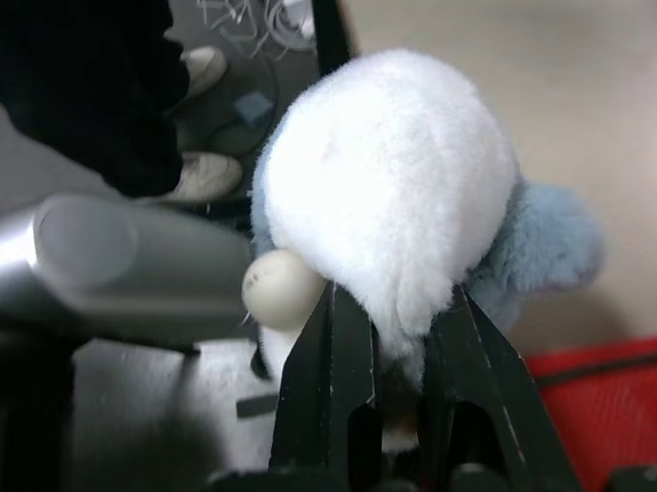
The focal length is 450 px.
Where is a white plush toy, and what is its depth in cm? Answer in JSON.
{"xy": [389, 182], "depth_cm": 7.2}
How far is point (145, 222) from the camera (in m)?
0.30
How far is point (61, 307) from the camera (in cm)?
26.3
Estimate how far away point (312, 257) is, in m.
0.08
